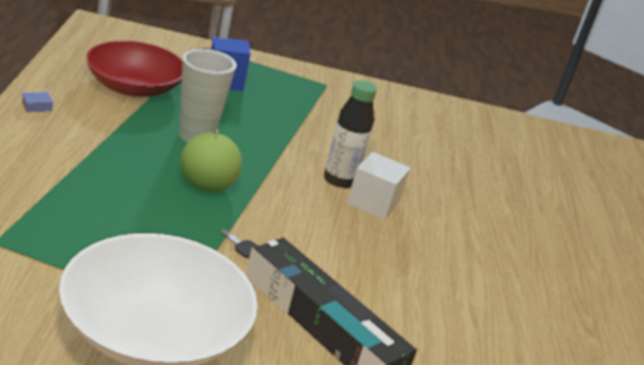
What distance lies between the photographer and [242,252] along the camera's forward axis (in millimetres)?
1003

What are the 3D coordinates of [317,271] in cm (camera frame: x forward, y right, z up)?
(94.6, -0.5, -9.0)

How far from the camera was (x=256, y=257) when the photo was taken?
956 mm

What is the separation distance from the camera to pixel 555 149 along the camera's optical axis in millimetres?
1400

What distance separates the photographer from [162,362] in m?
0.78

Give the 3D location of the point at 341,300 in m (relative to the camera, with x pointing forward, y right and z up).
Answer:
(0.916, 0.019, -0.114)

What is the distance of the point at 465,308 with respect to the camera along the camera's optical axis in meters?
1.02

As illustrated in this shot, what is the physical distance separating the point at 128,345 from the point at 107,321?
3.6 cm

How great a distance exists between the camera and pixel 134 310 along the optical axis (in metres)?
0.89

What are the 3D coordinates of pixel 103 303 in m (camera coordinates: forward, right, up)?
(0.875, -0.206, -0.114)

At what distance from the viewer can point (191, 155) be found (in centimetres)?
106.0

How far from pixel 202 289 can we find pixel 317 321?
0.380 ft

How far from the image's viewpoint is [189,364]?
0.79m

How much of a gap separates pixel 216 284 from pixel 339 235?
0.708 feet

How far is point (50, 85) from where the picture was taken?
1.23 meters
